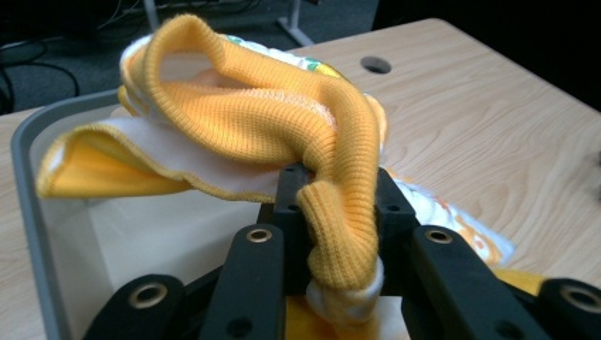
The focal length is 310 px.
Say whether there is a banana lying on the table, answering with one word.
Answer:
No
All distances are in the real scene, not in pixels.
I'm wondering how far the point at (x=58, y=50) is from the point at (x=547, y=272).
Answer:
180.2 cm
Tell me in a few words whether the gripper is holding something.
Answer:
Yes, it's holding something.
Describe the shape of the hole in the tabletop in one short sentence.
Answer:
The hole in the tabletop is round.
